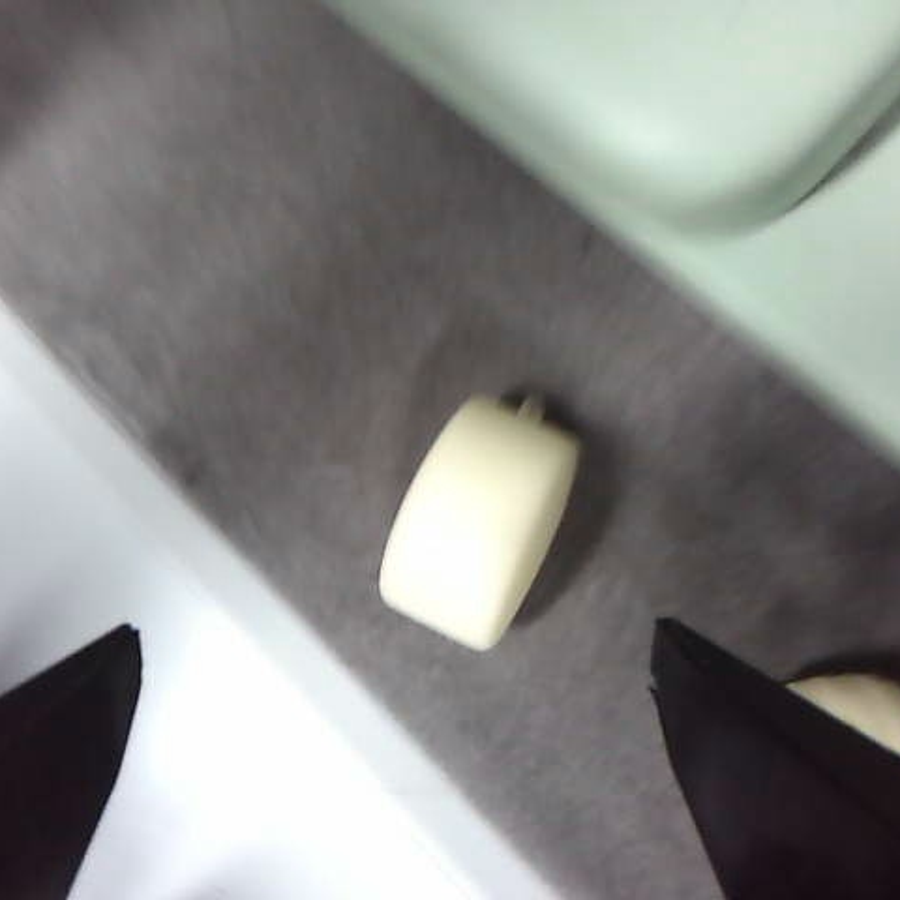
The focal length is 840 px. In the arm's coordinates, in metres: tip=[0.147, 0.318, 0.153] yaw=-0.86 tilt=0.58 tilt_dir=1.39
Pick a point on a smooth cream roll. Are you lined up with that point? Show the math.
Smooth cream roll: at (479, 520)
Spot straight below the gripper: (563, 582)
Gap right in the image ≈ -0.012 m
Gap up in the image ≈ 0.018 m
Image right, in the arm's axes = (cos(yaw), sin(yaw)) = (cos(-0.86), sin(-0.86)) = (0.652, -0.758)
Image up, in the arm's axes = (-sin(yaw), cos(yaw)) = (0.758, 0.652)
Move = gap right × image right + gap up × image up = -0.012 × (0.652, -0.758) + 0.018 × (0.758, 0.652) = (0.006, 0.021) m
New position = tip + move = (0.147, 0.318) + (0.006, 0.021) = (0.153, 0.339) m
Distance to move = √(0.006² + 0.021²) = 0.022 m
Lined up (within 0.02 m)? 0.022 ≥ 0.02, so no
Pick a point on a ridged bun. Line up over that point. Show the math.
Ridged bun: at (887, 720)
Spot straight below the gripper: (563, 582)
Gap right in the image ≈ 0.076 m
Gap up in the image ≈ -0.026 m
Image right, in the arm's axes = (cos(yaw), sin(yaw)) = (cos(-0.86), sin(-0.86)) = (0.652, -0.758)
Image up, in the arm's axes = (-sin(yaw), cos(yaw)) = (0.758, 0.652)
Move = gap right × image right + gap up × image up = 0.076 × (0.652, -0.758) + (-0.026) × (0.758, 0.652) = (0.030, -0.075) m
New position = tip + move = (0.147, 0.318) + (0.030, -0.075) = (0.177, 0.243) m
Distance to move = √(0.030² + (-0.075)²) = 0.081 m
Lined up before moving (within 0.02 m)? 0.081 ≥ 0.02, so no
